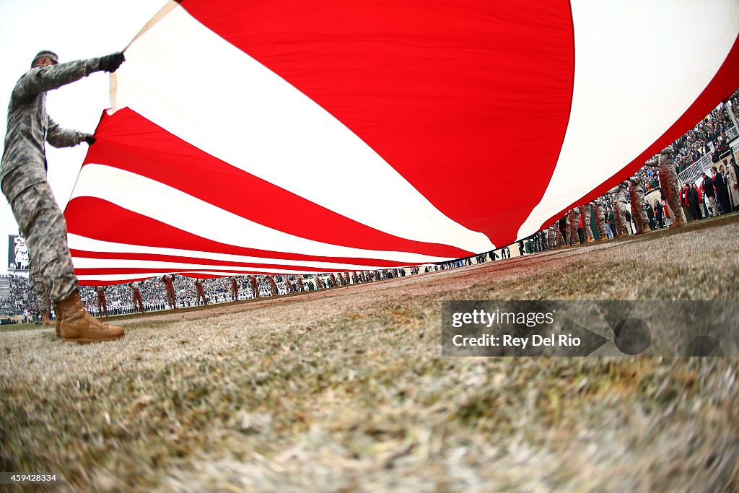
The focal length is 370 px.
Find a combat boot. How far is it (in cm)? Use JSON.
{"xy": [82, 323], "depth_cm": 170.2}
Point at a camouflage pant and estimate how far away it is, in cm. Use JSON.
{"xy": [46, 240], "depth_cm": 164.3}
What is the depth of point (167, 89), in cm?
181.9
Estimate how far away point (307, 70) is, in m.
1.679
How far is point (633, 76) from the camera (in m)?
1.746
